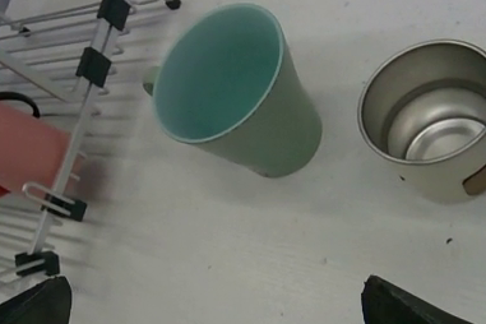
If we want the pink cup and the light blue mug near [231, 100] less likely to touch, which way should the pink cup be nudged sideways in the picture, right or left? left
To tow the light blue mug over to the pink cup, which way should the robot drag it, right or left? left
